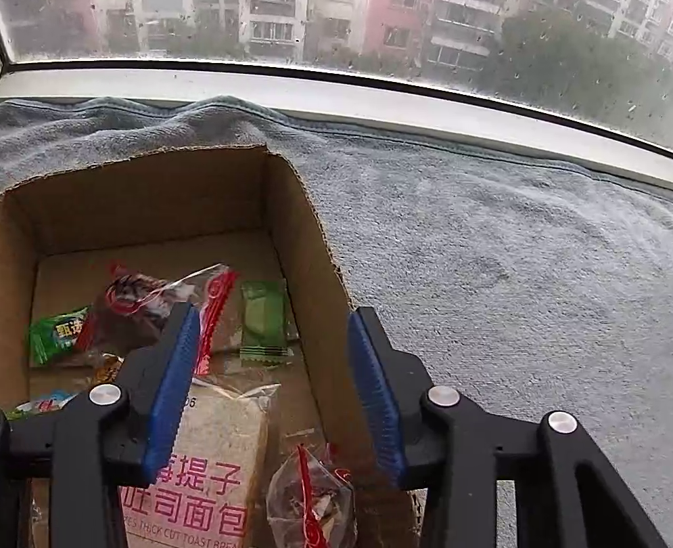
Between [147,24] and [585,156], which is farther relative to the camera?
[585,156]

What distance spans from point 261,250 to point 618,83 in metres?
0.363

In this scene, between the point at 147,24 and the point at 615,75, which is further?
the point at 615,75

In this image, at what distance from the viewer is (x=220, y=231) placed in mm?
241

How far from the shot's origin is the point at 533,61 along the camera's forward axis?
11.73 inches

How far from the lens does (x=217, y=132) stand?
283mm

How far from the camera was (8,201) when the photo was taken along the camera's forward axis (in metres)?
0.167

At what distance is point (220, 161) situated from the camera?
205mm

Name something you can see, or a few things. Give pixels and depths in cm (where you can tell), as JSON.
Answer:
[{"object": "open cardboard box", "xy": [307, 215], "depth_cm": 19.2}, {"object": "toast bread pack", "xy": [206, 492], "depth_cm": 13.3}, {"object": "red-printed clear bag", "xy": [310, 513]}, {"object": "green packet", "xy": [265, 322], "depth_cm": 21.2}, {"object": "small green candy", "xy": [56, 334], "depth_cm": 18.1}]

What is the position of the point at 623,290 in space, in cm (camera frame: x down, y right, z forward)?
(2.3, 22.7, 27.3)

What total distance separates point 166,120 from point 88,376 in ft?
0.665

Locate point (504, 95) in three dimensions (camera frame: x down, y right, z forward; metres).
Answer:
(-0.151, 0.157, 0.329)

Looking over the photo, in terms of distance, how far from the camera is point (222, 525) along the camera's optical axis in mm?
128

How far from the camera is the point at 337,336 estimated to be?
0.578ft

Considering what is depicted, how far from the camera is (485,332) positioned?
0.786ft

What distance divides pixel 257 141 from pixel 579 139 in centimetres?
30.3

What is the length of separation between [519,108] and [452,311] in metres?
0.217

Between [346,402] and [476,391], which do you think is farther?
[476,391]
